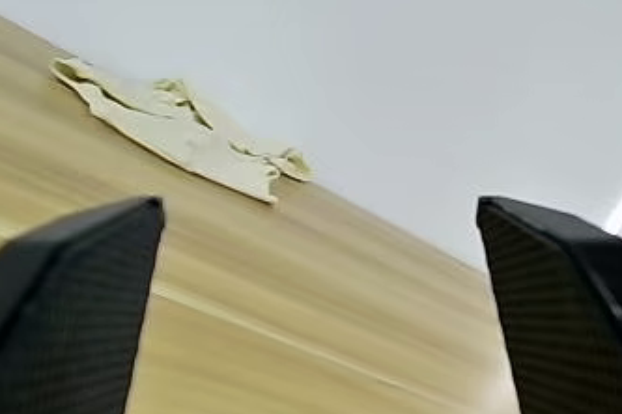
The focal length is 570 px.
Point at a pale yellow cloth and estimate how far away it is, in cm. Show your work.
Location: (169, 118)
Edges: (68, 57), (275, 179)
Size in pixels = √((275 - 68)² + (179 - 57)²) = 240 px
True size ≈ 23.8 cm
Depth = focal length · true size / size in pixels = 570 · 23.8 / 240 = 56.5 cm
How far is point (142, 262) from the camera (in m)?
0.09
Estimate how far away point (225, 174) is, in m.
0.54
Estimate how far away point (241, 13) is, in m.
0.59
